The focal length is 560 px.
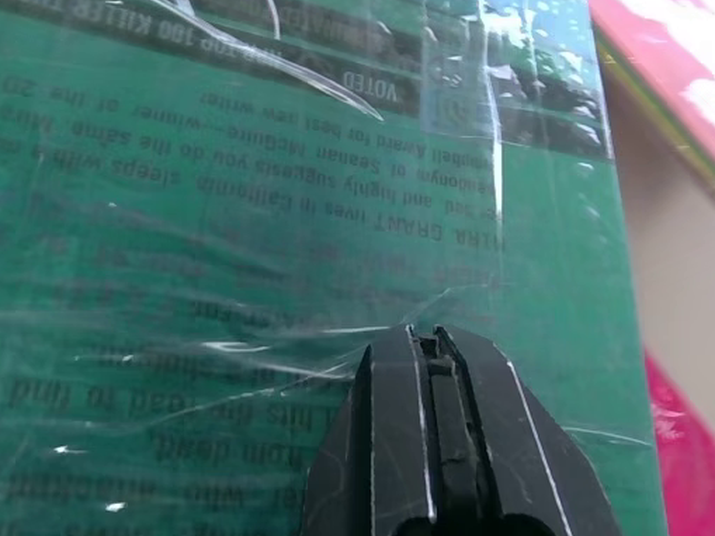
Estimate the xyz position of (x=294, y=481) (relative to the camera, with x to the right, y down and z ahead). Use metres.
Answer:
(-0.010, 0.035, 0.089)

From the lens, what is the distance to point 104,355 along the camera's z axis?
0.288ft

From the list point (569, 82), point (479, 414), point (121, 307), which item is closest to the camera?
point (479, 414)

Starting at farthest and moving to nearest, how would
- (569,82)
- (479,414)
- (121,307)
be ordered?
1. (569,82)
2. (121,307)
3. (479,414)

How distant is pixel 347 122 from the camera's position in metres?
0.120

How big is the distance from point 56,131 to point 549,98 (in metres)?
0.113

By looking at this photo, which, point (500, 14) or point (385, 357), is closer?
point (385, 357)

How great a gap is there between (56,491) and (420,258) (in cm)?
7.4

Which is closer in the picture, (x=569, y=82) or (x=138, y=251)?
(x=138, y=251)

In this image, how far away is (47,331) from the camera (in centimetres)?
8.7

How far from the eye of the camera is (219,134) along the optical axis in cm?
11.0

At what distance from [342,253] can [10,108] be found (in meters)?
0.065

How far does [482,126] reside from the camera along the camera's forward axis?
13.1 cm

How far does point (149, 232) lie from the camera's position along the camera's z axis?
98 mm

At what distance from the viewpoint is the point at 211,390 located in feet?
0.296

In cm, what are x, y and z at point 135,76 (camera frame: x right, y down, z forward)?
(-4.3, -3.7, 11.0)

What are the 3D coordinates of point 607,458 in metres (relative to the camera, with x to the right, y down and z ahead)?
(0.050, 0.038, 0.107)

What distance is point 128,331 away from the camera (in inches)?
3.55

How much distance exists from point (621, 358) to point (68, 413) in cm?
10.6

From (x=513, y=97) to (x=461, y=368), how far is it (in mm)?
86

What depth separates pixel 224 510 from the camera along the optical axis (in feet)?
0.273

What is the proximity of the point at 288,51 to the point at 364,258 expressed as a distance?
0.164 ft
